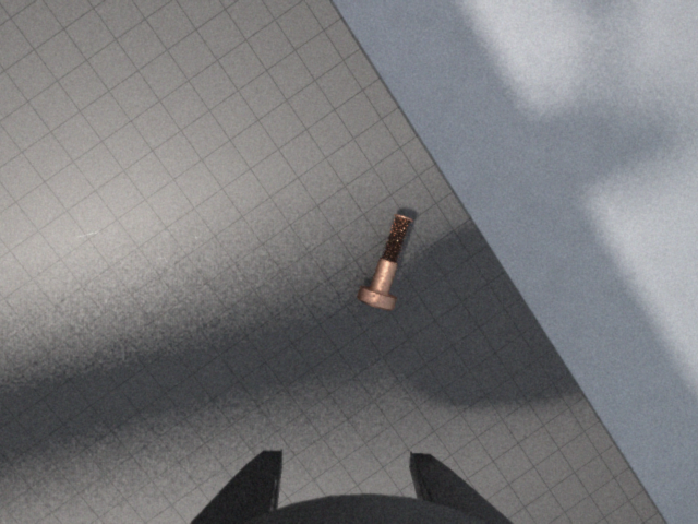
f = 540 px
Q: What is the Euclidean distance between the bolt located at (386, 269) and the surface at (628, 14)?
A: 98.6 centimetres
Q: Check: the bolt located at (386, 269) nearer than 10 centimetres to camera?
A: no
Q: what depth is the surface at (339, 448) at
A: 28.3 centimetres
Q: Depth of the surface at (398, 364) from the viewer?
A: 28.2 centimetres
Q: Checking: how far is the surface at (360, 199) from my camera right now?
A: 26.9 centimetres
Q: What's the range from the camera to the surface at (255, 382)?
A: 27.3 centimetres
